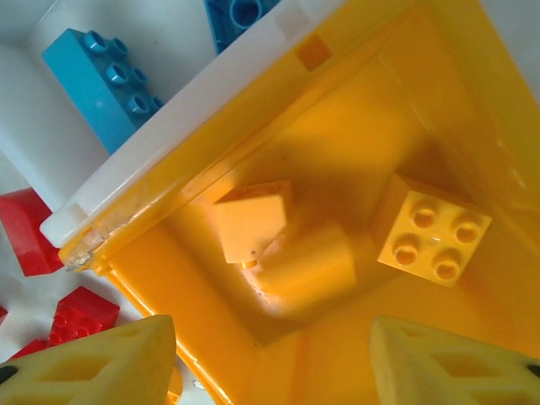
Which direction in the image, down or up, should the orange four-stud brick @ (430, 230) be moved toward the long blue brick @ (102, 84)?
up

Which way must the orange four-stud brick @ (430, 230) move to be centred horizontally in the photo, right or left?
left

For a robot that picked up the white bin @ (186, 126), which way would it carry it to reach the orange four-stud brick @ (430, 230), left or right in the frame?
right

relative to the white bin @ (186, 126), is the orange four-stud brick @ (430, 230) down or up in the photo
down

